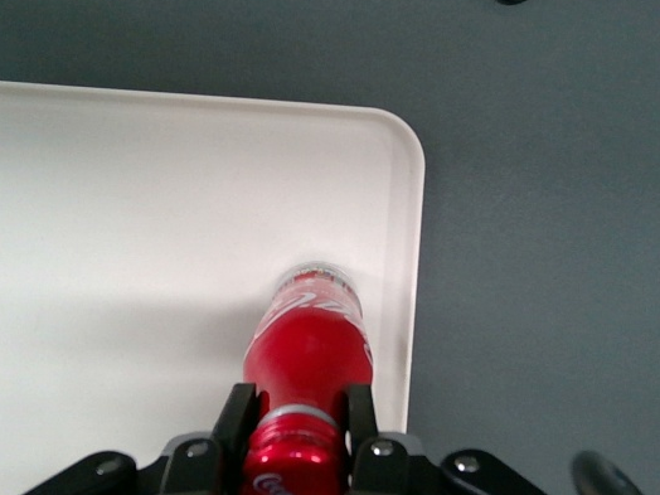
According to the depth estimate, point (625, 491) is 0.277 m from the camera.
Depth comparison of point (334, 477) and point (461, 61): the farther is point (461, 61).
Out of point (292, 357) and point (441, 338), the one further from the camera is point (441, 338).
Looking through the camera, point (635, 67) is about 0.287 m away.
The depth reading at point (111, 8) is 0.273 m.
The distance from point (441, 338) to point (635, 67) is 0.199 m.
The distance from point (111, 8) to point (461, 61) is 0.205 m.
